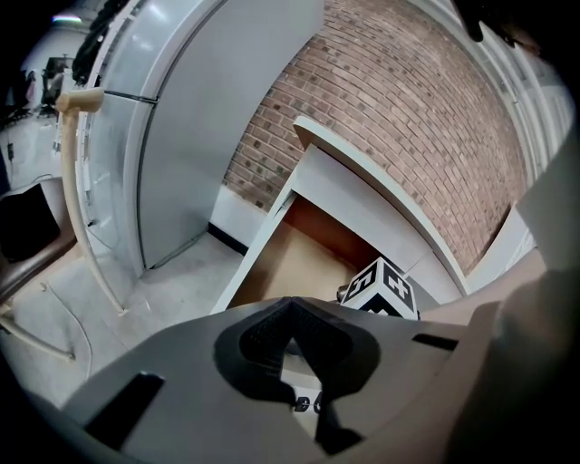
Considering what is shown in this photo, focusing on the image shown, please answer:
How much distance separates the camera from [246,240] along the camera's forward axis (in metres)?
0.895

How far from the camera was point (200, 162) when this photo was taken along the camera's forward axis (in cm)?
46.3

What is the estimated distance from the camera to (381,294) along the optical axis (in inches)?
4.34

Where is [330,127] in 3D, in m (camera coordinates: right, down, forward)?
(0.198, -0.534, 0.584)

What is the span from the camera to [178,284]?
53.8 centimetres

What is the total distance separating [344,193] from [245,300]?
26.1 centimetres

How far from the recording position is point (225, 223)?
86.5cm

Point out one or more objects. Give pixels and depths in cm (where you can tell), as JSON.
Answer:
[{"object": "drawer", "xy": [290, 263], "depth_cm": 32.0}, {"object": "brick wall", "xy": [408, 117]}]

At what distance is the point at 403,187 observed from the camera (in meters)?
0.634

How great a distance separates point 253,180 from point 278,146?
24.1 cm

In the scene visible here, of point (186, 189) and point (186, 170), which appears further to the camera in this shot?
point (186, 189)

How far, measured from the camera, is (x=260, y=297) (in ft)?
0.830

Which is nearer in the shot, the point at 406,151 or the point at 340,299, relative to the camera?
the point at 340,299

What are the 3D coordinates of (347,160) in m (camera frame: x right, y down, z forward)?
(0.072, -0.091, 0.157)

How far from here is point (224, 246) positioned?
2.920 ft

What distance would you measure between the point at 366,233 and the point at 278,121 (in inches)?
28.44

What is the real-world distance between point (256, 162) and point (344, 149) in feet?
2.280

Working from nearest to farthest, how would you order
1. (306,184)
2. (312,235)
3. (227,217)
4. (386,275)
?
(386,275)
(306,184)
(312,235)
(227,217)
